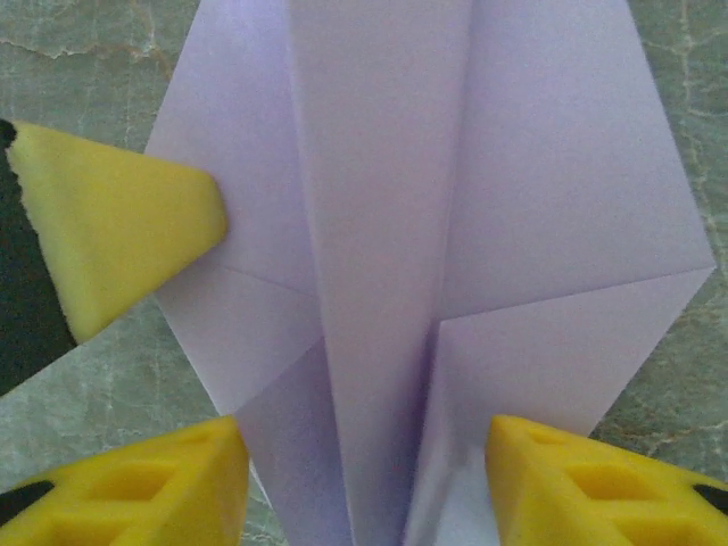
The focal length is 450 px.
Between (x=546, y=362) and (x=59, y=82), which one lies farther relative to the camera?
(x=59, y=82)

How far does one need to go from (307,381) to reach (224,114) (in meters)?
0.063

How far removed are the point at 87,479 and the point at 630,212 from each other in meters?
0.103

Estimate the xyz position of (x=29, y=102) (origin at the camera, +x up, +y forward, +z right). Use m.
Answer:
(0.063, 0.166, -0.128)

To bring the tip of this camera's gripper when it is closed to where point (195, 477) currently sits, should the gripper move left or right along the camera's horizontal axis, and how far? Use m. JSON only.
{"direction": "left", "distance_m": 0.026}

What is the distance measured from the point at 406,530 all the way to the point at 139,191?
0.302 ft

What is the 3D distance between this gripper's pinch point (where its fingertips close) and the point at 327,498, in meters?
0.020

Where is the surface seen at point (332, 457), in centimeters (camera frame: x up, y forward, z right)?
(-4.1, 9.7, -0.8)

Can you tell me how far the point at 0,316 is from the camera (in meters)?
0.064

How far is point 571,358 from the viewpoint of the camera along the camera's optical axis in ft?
0.287

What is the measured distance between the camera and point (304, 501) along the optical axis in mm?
102

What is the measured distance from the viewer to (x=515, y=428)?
82 mm

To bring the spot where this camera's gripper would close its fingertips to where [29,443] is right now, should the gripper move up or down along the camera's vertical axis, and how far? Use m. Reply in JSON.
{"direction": "down", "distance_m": 0.031}

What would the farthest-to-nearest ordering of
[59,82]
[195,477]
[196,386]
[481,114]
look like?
[59,82] > [196,386] > [481,114] > [195,477]

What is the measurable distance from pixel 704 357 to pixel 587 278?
0.030 m

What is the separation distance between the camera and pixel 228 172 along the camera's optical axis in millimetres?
101

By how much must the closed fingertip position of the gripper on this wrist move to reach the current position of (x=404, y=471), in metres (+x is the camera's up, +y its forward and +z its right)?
(-0.010, 0.005, 0.008)

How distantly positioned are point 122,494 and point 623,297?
3.75 inches

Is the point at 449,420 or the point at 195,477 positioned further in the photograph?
the point at 449,420

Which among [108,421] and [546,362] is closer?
[546,362]

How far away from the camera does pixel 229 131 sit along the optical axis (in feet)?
0.330

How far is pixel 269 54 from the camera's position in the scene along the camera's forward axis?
9.8 cm

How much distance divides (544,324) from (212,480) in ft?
0.219

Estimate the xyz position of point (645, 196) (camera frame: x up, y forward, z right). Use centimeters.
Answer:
(1.4, 8.3, 5.2)

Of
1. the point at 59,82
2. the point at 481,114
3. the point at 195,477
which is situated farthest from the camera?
the point at 59,82

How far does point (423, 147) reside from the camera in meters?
0.087

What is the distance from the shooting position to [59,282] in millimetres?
67
